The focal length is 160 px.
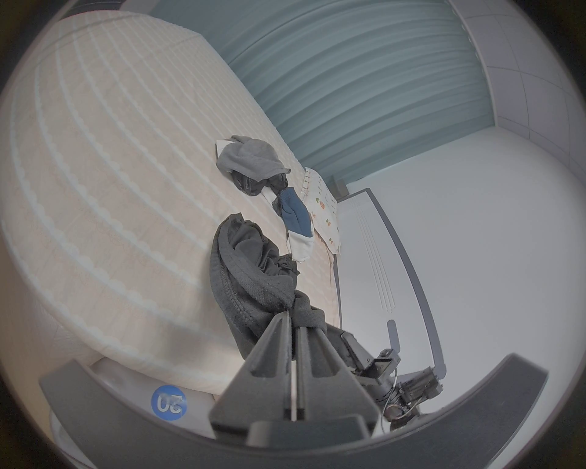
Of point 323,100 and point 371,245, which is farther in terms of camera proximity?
point 323,100

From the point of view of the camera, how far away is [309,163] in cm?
162.8

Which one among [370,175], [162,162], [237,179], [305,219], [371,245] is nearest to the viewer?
[162,162]

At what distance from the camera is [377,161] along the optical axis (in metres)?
1.496

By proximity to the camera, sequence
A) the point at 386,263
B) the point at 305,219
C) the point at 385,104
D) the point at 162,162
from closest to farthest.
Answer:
the point at 162,162 → the point at 305,219 → the point at 386,263 → the point at 385,104

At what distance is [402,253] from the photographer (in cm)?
78.6

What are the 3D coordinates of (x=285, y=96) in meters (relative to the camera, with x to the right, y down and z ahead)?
(-0.063, -1.251, 1.153)

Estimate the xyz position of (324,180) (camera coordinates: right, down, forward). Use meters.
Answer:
(0.383, -0.624, 1.778)

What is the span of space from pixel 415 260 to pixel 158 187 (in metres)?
1.066

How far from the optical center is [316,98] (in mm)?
1143

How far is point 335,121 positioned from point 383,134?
1.660 ft

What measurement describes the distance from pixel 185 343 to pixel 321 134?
5.622 feet

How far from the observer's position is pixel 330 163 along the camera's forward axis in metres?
1.611

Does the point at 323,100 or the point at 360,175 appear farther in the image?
the point at 360,175

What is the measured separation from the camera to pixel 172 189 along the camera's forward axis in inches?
10.81

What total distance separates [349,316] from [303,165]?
1.498 meters

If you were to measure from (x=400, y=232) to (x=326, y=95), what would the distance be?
4.293 ft

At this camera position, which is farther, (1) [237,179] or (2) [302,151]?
(2) [302,151]

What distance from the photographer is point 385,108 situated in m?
1.102

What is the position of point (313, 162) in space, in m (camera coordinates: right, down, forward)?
(0.233, -0.771, 1.623)

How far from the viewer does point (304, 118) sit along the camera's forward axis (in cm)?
128.0

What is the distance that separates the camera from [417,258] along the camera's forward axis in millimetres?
713

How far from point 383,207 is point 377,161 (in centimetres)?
71.1
